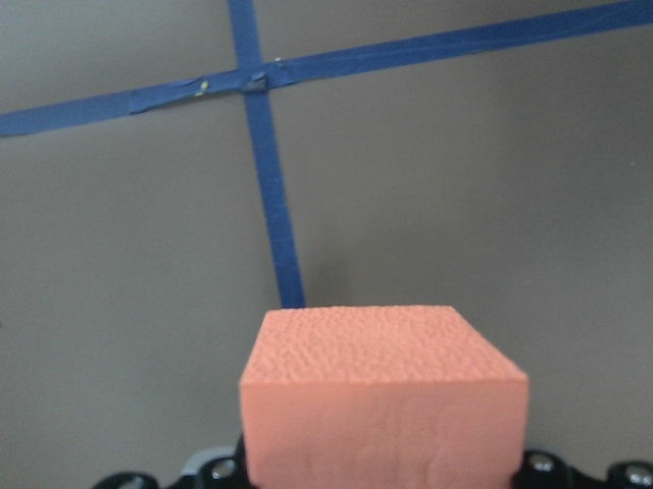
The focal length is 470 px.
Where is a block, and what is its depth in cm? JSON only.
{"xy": [363, 397], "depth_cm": 10.0}
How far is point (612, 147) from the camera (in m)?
0.186
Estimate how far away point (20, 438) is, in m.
0.200
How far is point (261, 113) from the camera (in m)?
0.186
